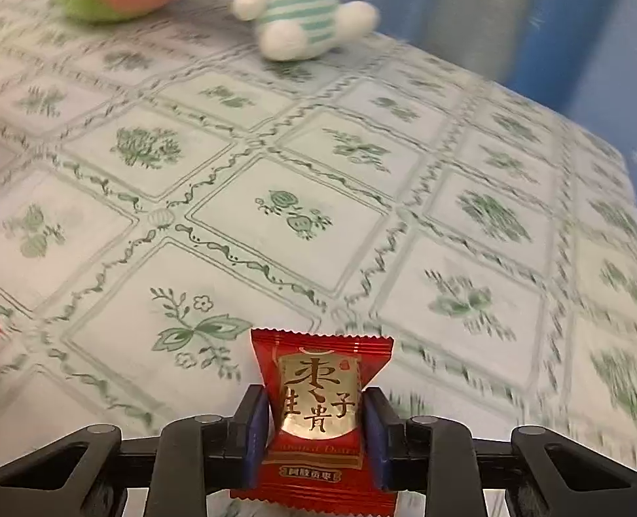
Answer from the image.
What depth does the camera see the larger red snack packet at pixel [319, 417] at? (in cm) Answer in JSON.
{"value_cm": 12.4}
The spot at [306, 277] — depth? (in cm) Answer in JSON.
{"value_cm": 22.4}
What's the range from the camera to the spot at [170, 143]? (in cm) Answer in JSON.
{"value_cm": 27.9}
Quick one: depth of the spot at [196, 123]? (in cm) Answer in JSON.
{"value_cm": 30.0}
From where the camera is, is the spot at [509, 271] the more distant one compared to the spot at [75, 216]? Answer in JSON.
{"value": true}
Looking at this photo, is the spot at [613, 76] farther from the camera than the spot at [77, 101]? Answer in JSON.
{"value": true}
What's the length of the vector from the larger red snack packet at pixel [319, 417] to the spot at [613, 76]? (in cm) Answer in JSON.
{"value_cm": 57.3}
